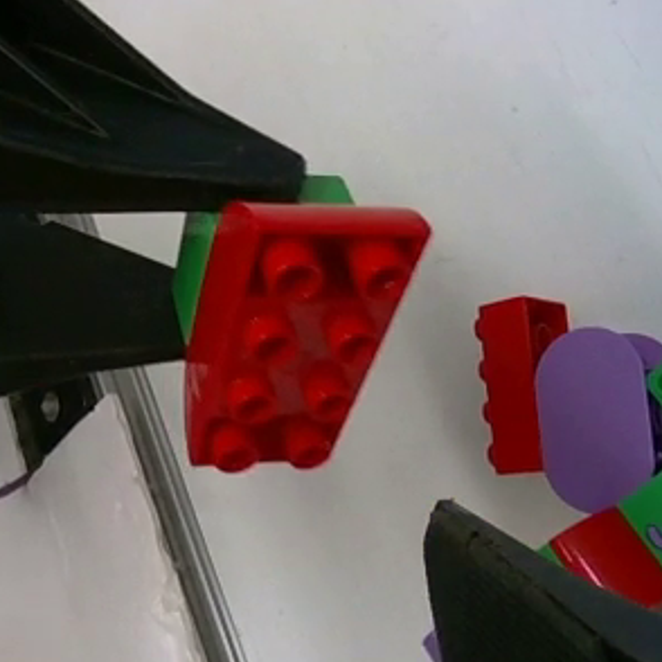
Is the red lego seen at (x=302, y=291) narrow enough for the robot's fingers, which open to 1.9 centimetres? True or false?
False

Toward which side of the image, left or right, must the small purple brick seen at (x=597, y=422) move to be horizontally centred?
left

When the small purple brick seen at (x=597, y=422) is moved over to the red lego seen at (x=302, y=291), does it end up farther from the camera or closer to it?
closer

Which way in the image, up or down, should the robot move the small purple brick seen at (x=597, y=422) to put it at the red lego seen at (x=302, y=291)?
up

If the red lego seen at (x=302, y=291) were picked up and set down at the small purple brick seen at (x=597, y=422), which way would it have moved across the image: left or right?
right

